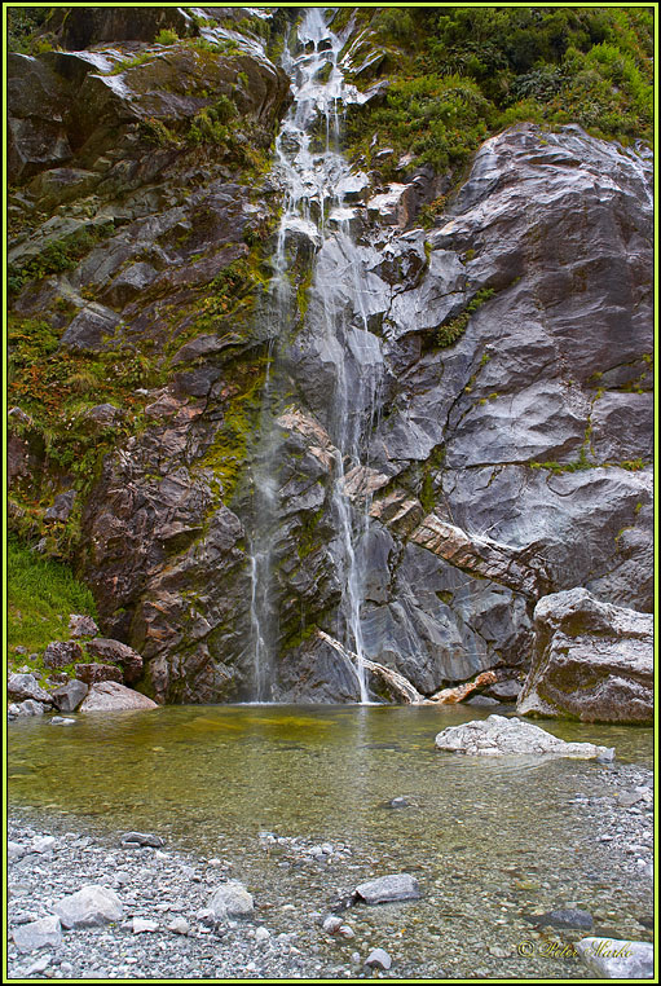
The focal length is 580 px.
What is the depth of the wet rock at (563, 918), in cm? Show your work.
Opposite edges: (540, 917), (593, 920)
Physical size ~ 26.7 cm
Size in the image = sqrt((593 - 540)**2 + (920 - 917)**2) = 53 px
Depth = focal length * physical size / size in the image = 580 * 26.7 / 53 = 292.2 cm
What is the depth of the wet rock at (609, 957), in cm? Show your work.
Opposite edges: (576, 952), (653, 959)
Physical size ~ 33.4 cm
Size in the image = sqrt((653 - 576)**2 + (959 - 952)**2) = 77 px
Depth = focal length * physical size / size in the image = 580 * 33.4 / 77 = 251.6 cm
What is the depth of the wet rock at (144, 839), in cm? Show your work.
Opposite edges: (120, 839), (164, 841)
Physical size ~ 29.5 cm
Size in the image = sqrt((164 - 120)**2 + (841 - 839)**2) = 44 px
Depth = focal length * physical size / size in the image = 580 * 29.5 / 44 = 388.9 cm
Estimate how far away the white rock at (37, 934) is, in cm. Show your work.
Opposite edges: (13, 943), (61, 927)
Physical size ~ 23.3 cm
Size in the image = sqrt((61 - 13)**2 + (943 - 927)**2) = 51 px
Depth = focal length * physical size / size in the image = 580 * 23.3 / 51 = 265.0 cm
